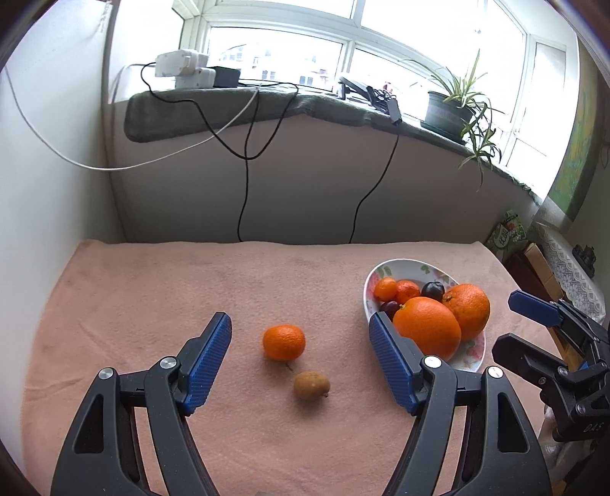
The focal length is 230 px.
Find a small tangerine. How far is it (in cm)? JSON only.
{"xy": [284, 342], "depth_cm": 18.4}
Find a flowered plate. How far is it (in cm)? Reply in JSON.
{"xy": [404, 263], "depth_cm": 29.4}
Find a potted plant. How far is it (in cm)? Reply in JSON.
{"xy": [454, 111], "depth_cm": 42.1}
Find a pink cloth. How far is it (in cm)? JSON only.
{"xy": [153, 298], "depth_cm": 21.7}
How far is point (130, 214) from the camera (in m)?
0.379
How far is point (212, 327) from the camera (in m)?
0.097
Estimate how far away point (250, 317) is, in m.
0.228
